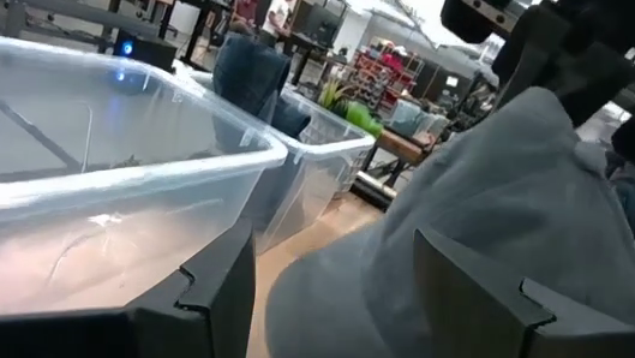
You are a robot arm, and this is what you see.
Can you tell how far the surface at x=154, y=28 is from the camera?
319.3 centimeters.
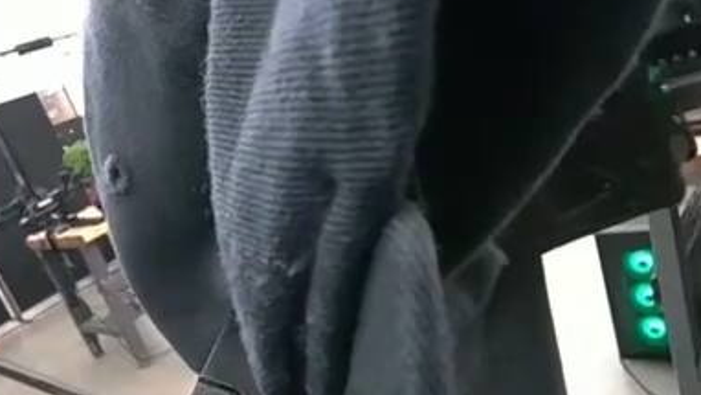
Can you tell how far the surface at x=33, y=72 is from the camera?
371.2 centimeters.
